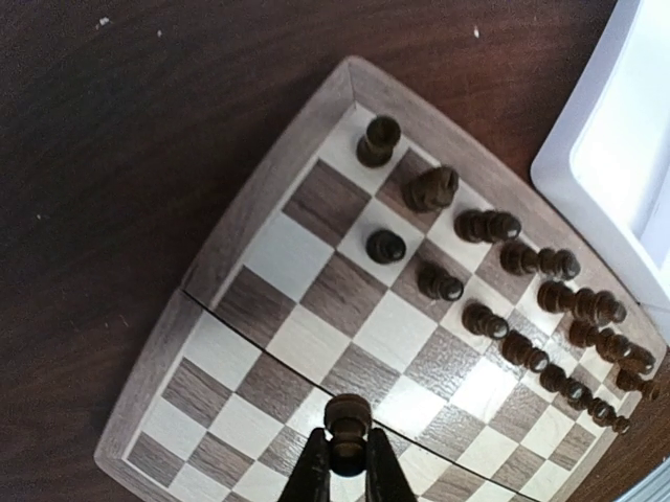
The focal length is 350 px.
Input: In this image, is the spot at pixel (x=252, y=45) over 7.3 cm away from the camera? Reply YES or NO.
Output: YES.
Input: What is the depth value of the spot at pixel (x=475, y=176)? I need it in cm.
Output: About 16.1 cm.
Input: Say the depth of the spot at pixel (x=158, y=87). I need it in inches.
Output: About 6.9 in.
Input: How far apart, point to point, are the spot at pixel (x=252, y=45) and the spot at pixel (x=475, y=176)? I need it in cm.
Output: About 14.6 cm.
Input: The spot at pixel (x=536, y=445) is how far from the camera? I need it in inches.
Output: About 6.8 in.
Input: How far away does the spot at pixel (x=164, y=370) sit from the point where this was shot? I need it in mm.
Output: About 160 mm.
